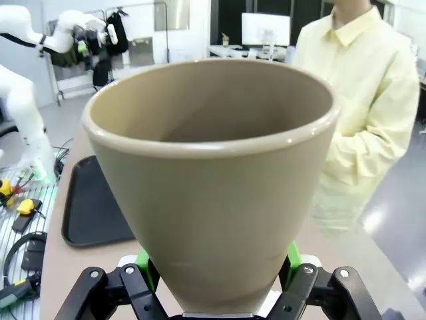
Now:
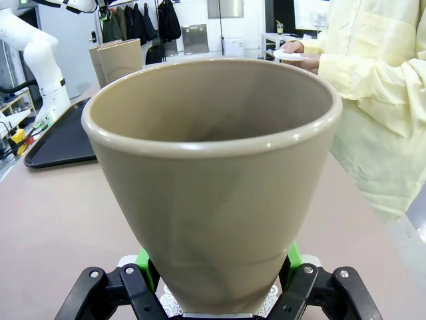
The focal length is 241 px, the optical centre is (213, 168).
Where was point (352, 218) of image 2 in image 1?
[323, 257]
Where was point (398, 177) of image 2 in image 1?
[346, 208]
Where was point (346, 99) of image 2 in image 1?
hidden
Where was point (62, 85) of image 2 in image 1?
[44, 132]
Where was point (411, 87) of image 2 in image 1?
[359, 154]
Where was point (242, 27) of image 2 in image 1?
[188, 39]
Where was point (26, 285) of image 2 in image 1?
out of view
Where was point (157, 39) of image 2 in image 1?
[104, 53]
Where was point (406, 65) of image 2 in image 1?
[357, 136]
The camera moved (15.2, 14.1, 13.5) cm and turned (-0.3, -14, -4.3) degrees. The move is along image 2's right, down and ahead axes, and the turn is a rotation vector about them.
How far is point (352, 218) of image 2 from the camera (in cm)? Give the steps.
Match in image 1: (323, 257)
Lens distortion: too large to triangulate
Depth ~ 23.0 cm
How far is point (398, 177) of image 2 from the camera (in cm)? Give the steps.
Match in image 1: (346, 208)
Lens distortion: too large to triangulate
Depth ~ 43.5 cm
